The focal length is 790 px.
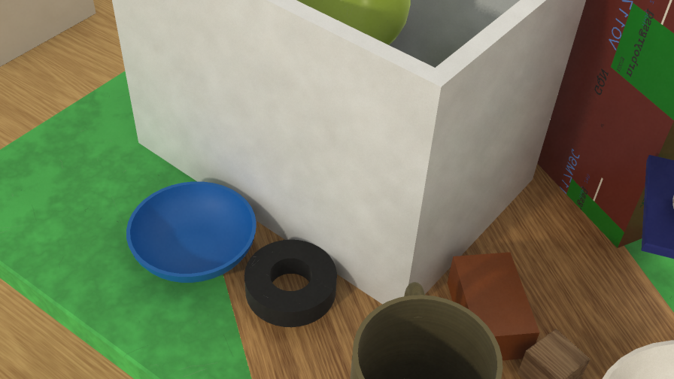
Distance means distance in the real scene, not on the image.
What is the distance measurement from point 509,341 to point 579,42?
0.799 feet

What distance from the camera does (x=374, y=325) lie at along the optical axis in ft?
1.548

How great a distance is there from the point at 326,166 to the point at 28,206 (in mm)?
278

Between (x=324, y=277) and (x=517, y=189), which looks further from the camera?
(x=517, y=189)

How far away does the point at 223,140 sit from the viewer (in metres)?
0.628

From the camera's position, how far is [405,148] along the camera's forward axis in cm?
49.2

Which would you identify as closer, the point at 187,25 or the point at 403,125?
the point at 403,125

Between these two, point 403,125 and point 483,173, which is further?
point 483,173

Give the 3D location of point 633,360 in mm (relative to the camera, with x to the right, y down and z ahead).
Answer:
(196, 113, 523)

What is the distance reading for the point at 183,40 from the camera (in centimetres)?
58.7

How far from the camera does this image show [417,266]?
0.567 meters

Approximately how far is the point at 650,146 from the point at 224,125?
0.322 m

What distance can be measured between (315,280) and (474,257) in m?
0.122

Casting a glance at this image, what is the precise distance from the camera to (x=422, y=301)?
0.475m

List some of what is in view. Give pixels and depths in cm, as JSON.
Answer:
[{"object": "block", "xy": [495, 299], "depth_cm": 57.5}, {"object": "bowl", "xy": [191, 231], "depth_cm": 64.8}, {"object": "mug", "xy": [424, 341], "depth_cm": 50.4}]

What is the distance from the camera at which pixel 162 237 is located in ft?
2.105

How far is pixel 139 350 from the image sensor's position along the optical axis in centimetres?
57.3

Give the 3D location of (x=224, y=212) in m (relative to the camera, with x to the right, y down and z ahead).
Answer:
(-0.093, 0.019, 0.655)
